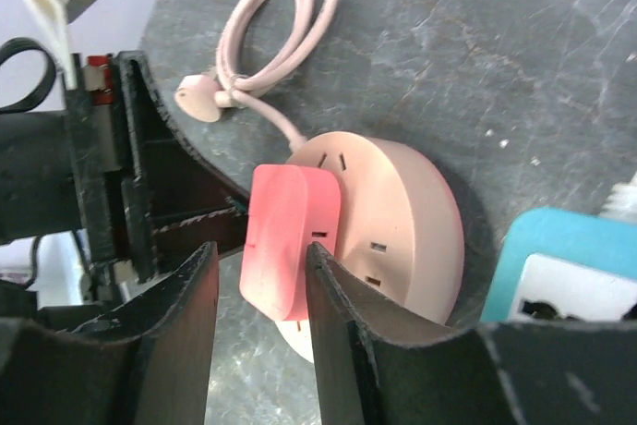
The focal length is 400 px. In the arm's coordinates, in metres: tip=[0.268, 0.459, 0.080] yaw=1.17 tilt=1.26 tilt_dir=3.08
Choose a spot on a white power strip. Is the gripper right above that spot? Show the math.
White power strip: pixel (570, 291)
Going straight down, the gripper lands at: (366, 260)
Offset right in the picture ~ 0.086 m
Offset up in the picture ~ -0.017 m
Picture right, in the arm's axes = (cos(yaw), sin(yaw)) = (cos(1.17), sin(1.17)) = (0.390, 0.921)
Picture up, in the arm's axes = (-sin(yaw), cos(yaw)) = (-0.921, 0.390)
Move = offset right * picture right + offset up * picture up = 0.086 * (0.390, 0.921) + (-0.017) * (-0.921, 0.390) = (0.049, 0.073) m
Target = tip + move = (0.268, 0.459) + (0.049, 0.073) = (0.317, 0.532) m
Distance to move = sqrt(0.049**2 + 0.073**2) = 0.088 m
Lined up (within 0.02 m)? 0.088 >= 0.02, so no
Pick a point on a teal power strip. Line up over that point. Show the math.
Teal power strip: pixel (579, 261)
Going straight down, the gripper lands at: (366, 260)
Offset right in the picture ~ 0.089 m
Offset up in the picture ~ -0.008 m
Picture right, in the arm's axes = (cos(yaw), sin(yaw)) = (cos(1.17), sin(1.17)) = (0.390, 0.921)
Picture up, in the arm's axes = (-sin(yaw), cos(yaw)) = (-0.921, 0.390)
Move = offset right * picture right + offset up * picture up = 0.089 * (0.390, 0.921) + (-0.008) * (-0.921, 0.390) = (0.042, 0.079) m
Target = tip + move = (0.268, 0.459) + (0.042, 0.079) = (0.310, 0.538) m
Distance to move = sqrt(0.042**2 + 0.079**2) = 0.089 m
Lined up before moving (within 0.02 m)? 0.089 >= 0.02, so no
